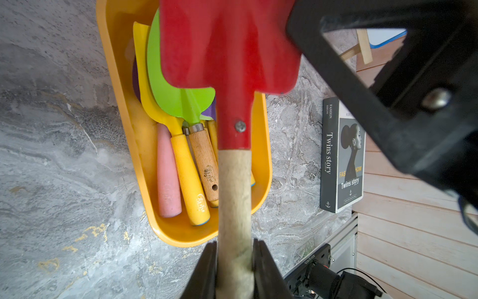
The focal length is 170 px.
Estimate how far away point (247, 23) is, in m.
0.061
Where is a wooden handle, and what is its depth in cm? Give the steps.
Position in the image: (234, 282)
Edges: (218, 224), (250, 224)
Size in the image = 250 - 218 = 32 px
Physical size: about 1.3 cm
Depth = focal length * physical size / size in the image = 170 * 1.3 / 32 = 6.9 cm
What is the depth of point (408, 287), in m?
0.526
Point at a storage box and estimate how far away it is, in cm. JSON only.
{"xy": [342, 131], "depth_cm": 41.1}
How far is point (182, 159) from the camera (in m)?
0.188
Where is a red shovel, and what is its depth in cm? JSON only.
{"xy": [228, 49], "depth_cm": 6.3}
